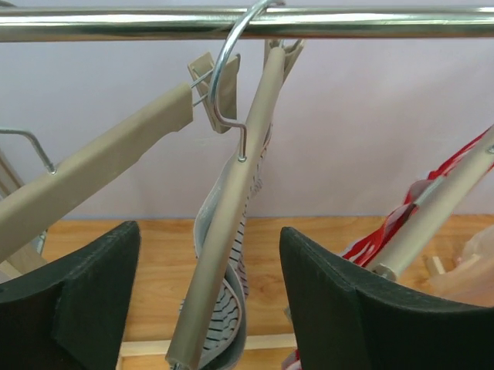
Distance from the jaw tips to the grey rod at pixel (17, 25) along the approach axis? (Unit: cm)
2
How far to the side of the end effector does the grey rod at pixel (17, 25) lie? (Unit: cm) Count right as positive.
-6
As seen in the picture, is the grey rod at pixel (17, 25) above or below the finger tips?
above
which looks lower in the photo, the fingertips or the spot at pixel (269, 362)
the spot at pixel (269, 362)
